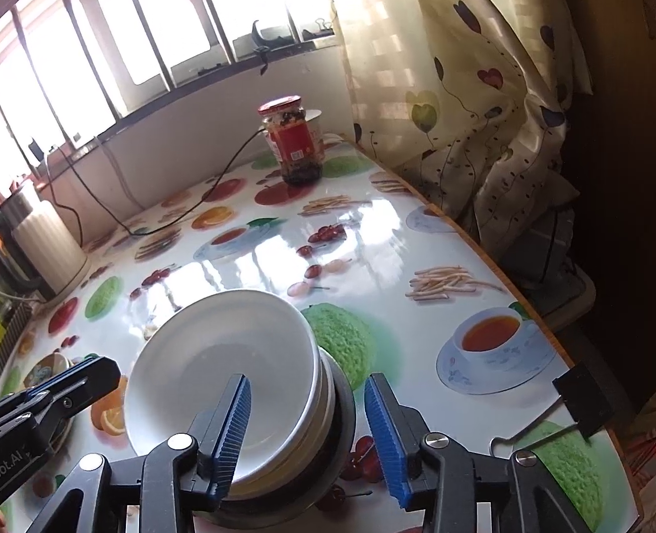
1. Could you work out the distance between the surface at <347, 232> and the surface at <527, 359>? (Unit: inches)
9.0 inches
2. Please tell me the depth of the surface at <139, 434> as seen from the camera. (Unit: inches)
4.7 inches
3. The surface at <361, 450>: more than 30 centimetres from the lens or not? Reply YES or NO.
NO
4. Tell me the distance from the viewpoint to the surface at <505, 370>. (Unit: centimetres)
18.2 centimetres
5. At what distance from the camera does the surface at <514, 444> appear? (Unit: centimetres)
14.2 centimetres
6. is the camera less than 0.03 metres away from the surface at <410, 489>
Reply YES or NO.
NO
